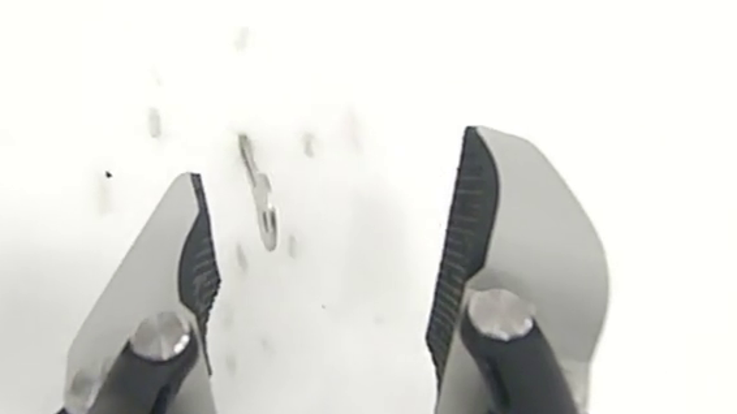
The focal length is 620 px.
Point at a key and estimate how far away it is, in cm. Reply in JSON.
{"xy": [258, 190], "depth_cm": 17.0}
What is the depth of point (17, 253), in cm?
16.0
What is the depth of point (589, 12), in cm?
18.9
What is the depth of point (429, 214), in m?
0.174
